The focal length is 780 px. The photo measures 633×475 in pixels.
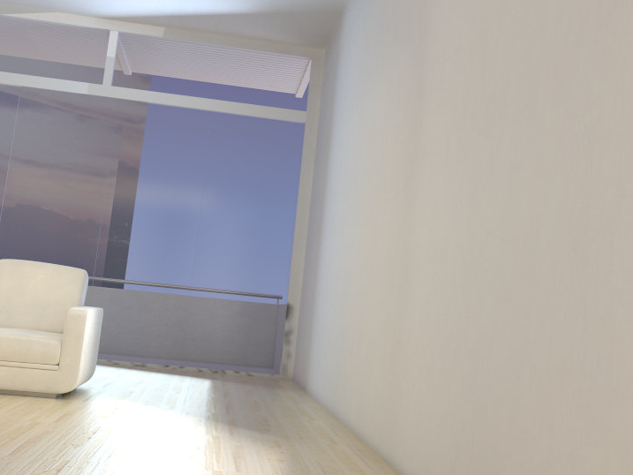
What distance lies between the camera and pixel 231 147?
837cm

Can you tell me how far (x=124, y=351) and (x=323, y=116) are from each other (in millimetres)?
3148

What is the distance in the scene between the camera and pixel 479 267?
2759 millimetres

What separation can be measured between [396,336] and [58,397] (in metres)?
2.35

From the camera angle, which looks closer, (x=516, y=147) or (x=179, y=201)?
(x=516, y=147)

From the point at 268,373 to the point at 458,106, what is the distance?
5.47m

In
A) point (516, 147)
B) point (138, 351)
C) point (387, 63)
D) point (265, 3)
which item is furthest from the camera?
point (138, 351)

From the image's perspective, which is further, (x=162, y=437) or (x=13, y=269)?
(x=13, y=269)

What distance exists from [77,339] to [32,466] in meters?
2.05

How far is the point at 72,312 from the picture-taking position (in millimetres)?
4958

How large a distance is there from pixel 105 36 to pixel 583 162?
7512 millimetres

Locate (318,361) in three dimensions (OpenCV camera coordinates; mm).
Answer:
(15, 1015, 6464)

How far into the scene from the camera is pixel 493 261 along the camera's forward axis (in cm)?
263

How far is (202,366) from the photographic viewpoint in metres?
8.12

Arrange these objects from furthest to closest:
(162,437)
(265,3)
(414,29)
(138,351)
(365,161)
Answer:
(138,351), (265,3), (365,161), (414,29), (162,437)

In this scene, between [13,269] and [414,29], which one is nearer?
[414,29]

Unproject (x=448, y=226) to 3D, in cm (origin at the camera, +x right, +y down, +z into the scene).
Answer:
(54, -5, 318)

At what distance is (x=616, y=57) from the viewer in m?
1.91

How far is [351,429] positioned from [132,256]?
161 inches

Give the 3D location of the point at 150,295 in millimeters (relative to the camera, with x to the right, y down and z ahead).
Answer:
(-1712, 594, 8120)

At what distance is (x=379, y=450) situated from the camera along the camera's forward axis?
3.99 meters

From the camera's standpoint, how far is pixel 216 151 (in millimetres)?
8343

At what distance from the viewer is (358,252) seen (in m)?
5.15
